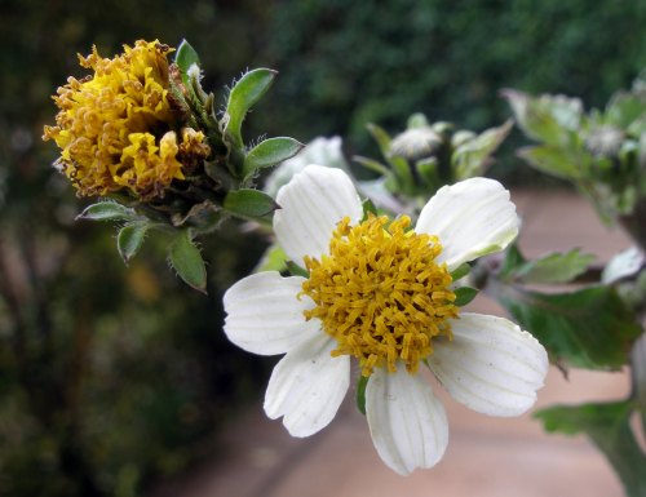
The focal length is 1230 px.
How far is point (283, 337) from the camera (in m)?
0.10
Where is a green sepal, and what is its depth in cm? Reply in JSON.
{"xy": [244, 102], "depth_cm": 10.3}
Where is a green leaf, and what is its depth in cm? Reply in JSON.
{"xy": [575, 323], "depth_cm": 12.9}
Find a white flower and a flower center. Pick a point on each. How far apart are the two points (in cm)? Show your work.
White flower: at (384, 315), depth ≈ 10.4 cm
Flower center: at (381, 293), depth ≈ 10.5 cm
Gap in the image plane ≈ 0.2 cm
Depth gap = 10.5 - 10.4 = 0.1 cm
Straight-line distance = √(gap in the image plane² + depth gap²) = √(0.2² + 0.1²) = 0.2 cm
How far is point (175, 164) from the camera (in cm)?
9.6
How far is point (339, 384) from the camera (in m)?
0.10
